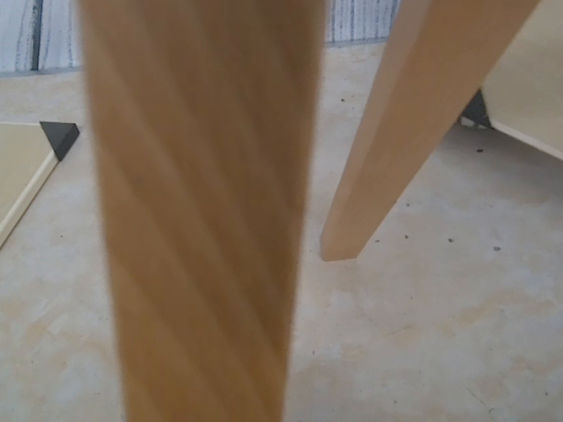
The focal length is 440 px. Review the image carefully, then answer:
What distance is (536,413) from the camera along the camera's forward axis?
188mm

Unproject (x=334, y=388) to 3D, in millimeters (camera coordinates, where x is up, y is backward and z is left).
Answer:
(-75, -197, -23)

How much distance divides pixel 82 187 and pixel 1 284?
0.08 m

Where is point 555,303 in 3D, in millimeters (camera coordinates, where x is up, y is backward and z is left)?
(-42, -220, -129)

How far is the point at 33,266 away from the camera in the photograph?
25.0 cm

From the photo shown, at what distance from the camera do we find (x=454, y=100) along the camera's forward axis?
0.12 metres

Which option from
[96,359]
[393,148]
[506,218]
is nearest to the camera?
[393,148]

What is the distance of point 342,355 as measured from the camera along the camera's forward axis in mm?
207

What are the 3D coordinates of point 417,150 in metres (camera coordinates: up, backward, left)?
(0.016, -0.135, -0.039)

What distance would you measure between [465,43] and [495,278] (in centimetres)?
15.8

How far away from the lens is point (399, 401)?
0.19m

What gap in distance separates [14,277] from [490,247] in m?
0.27

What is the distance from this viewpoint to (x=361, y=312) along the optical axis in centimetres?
22.1

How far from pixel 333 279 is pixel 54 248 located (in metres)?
0.17

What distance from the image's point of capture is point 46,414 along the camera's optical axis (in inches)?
7.59

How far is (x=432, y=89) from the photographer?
11.4cm

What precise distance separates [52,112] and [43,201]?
0.341 ft

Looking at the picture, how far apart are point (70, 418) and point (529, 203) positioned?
0.26 m

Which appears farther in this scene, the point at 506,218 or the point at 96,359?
the point at 506,218

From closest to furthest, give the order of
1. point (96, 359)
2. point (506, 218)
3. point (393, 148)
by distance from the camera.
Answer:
point (393, 148) → point (96, 359) → point (506, 218)

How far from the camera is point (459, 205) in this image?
0.861 ft
